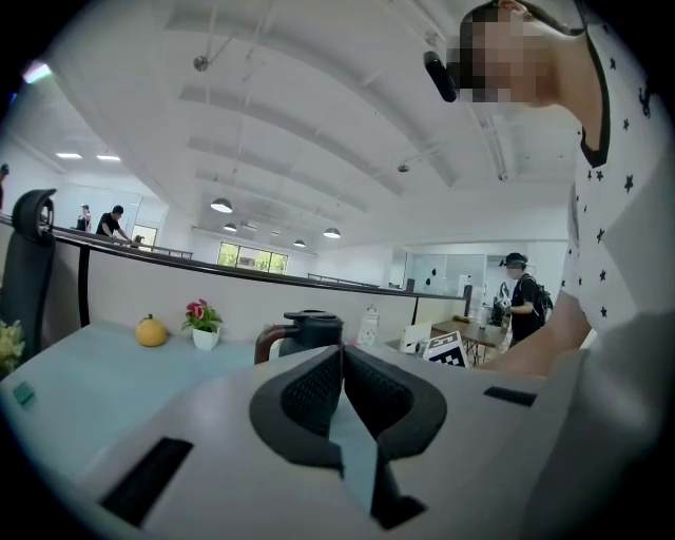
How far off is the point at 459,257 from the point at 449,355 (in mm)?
5532

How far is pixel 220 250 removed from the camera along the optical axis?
16.355 ft

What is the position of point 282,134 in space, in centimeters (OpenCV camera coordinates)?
(-119.7, -280.6, 265.3)

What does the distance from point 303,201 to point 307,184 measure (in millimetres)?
1209

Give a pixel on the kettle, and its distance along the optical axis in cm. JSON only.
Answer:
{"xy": [304, 332], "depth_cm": 25.8}

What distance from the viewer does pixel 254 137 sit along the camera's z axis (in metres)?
2.699

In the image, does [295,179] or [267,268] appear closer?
[295,179]

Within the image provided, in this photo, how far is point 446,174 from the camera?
110.65 inches

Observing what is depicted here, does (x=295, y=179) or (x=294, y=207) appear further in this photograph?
(x=294, y=207)

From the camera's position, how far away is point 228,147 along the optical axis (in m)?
2.866

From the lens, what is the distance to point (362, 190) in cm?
441.0

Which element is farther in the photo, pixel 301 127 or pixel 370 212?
pixel 370 212

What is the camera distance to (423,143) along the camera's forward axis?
2.279 metres

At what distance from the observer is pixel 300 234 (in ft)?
19.570

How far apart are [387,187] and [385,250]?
1862 mm

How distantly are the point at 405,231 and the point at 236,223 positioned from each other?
19.176 ft

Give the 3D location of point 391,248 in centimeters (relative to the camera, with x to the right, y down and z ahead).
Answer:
(159.5, -61.1, 470.4)

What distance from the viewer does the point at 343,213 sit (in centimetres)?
591.4
